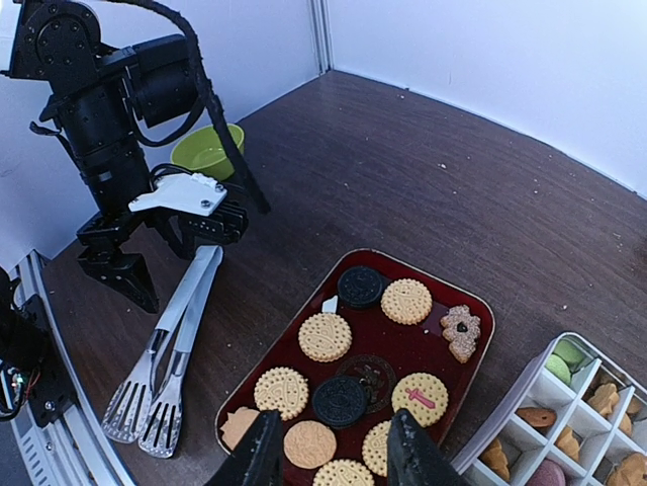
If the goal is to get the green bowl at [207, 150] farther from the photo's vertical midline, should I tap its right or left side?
right
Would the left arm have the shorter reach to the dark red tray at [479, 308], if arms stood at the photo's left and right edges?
no
